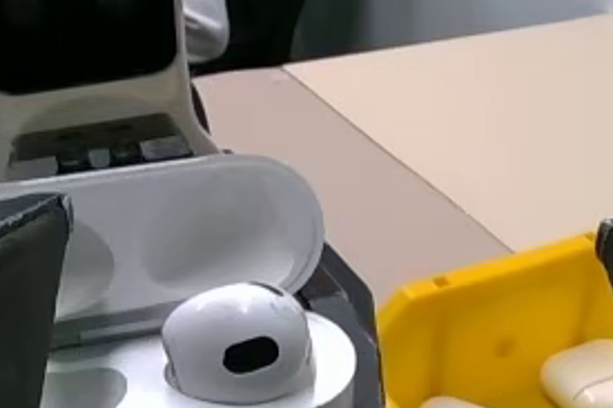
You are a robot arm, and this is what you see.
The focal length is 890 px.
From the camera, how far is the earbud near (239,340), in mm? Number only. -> 115
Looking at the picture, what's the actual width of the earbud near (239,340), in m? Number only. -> 0.019
